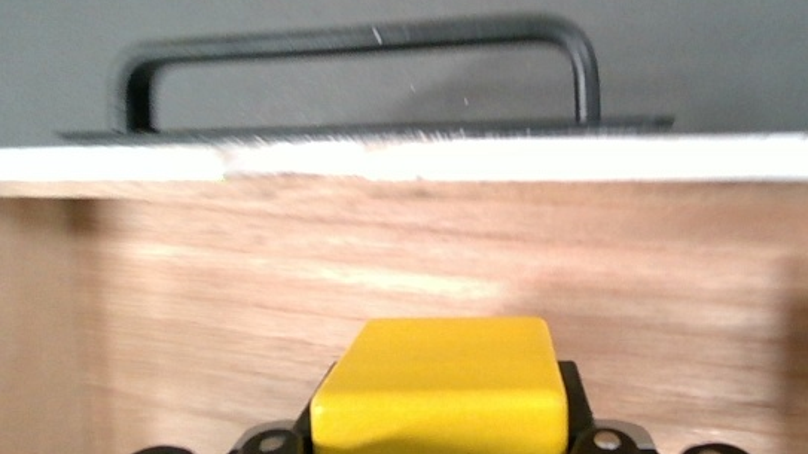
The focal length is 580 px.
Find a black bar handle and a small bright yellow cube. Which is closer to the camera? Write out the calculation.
Black bar handle: pixel (151, 58), depth ≈ 18.9 cm
Small bright yellow cube: pixel (441, 416), depth ≈ 11.4 cm
Comparison: 11.4 < 18.9
Answer: small bright yellow cube
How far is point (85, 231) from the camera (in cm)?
23.7
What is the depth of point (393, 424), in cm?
11.3
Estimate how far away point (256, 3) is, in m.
0.325
